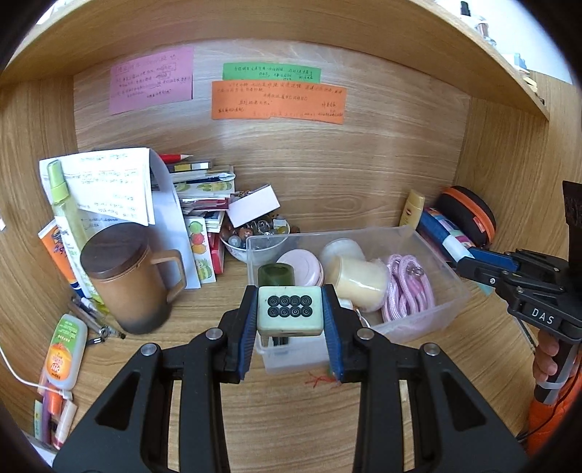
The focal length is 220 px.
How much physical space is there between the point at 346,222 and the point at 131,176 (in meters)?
0.384

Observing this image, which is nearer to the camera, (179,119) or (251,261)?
(251,261)

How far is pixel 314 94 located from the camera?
0.296 m

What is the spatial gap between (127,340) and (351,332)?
28.3 centimetres

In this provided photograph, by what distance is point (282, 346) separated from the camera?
16.4 centimetres

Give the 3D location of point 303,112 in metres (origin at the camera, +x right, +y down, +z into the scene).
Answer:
(0.019, -0.193, 0.311)

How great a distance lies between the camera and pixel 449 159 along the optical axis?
40.1 centimetres

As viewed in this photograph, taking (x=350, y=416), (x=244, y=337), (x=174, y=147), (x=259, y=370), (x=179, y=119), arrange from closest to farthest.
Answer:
(x=244, y=337), (x=350, y=416), (x=259, y=370), (x=179, y=119), (x=174, y=147)

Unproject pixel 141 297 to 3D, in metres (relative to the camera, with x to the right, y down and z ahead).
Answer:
(-0.164, 0.067, 0.198)

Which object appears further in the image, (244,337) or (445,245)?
(445,245)

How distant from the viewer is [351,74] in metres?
0.282

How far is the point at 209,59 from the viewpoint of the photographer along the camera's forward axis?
0.232m

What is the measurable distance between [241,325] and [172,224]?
199 mm

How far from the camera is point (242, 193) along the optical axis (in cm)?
33.4

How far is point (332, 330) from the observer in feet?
0.282

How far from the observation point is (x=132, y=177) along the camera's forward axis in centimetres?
15.1

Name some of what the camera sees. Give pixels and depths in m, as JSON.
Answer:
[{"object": "back panel", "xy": [363, 163], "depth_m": 0.381}]

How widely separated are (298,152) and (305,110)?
0.238 feet
